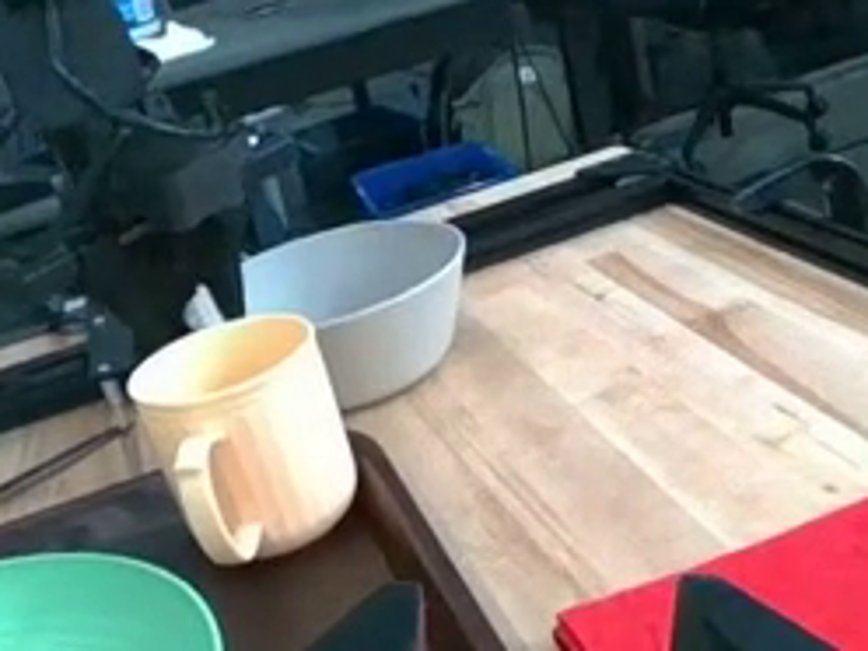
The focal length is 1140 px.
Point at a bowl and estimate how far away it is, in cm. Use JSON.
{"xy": [362, 274], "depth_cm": 73.0}
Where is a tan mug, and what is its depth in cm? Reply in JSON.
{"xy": [246, 446], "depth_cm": 48.0}
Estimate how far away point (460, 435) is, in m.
0.585
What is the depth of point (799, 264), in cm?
67.4
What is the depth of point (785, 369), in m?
0.566
